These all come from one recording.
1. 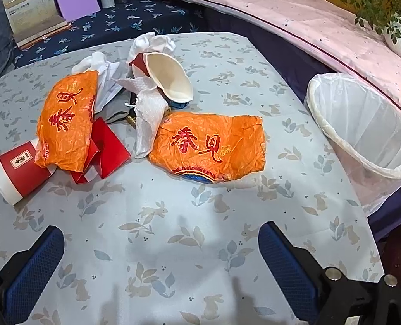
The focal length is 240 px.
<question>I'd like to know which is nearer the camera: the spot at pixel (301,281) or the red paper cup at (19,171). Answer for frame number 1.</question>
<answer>spot at pixel (301,281)</answer>
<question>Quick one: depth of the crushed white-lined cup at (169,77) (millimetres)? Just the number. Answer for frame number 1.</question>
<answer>283</answer>
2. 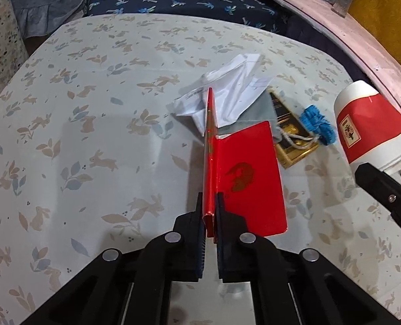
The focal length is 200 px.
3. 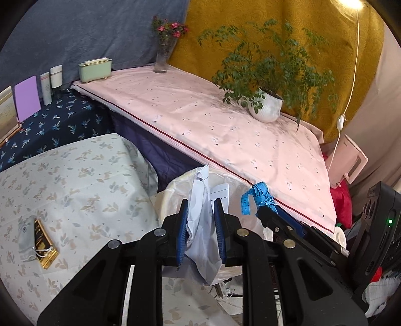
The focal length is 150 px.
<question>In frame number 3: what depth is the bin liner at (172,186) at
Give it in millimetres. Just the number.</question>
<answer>319</answer>
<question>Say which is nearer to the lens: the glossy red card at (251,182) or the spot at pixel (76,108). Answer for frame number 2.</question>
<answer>glossy red card at (251,182)</answer>
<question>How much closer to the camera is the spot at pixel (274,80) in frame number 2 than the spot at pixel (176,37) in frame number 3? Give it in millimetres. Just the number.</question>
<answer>517</answer>
